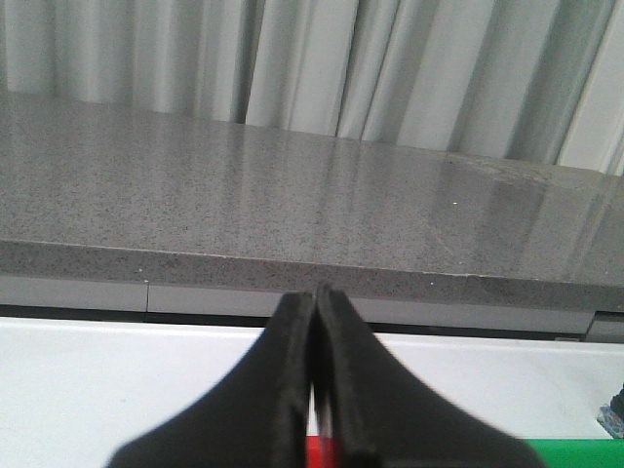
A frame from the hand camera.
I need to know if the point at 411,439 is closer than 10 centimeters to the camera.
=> yes
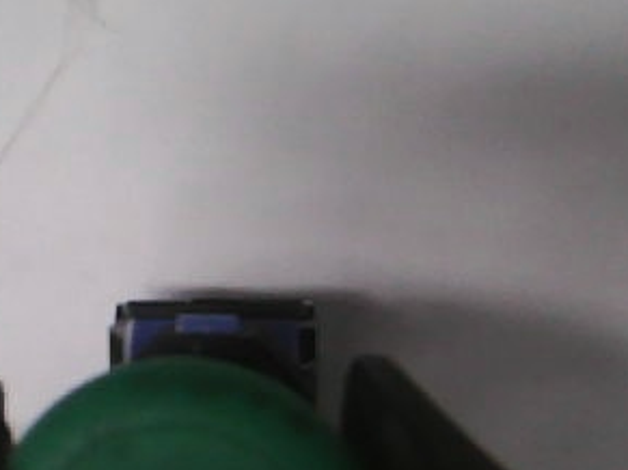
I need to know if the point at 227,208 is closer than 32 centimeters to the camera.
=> yes
